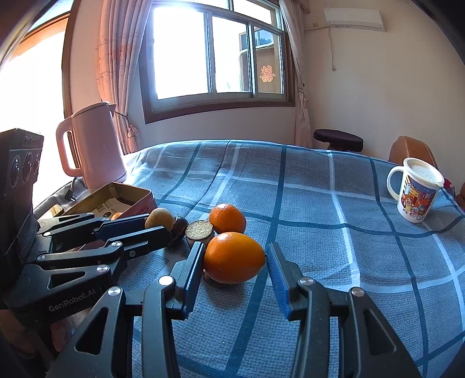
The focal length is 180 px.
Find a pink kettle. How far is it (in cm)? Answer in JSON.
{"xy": [96, 146], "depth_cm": 33.5}
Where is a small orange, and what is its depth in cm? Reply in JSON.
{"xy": [234, 257], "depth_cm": 10.2}
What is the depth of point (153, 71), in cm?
89.8
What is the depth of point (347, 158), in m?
0.319
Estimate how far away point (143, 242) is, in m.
0.117
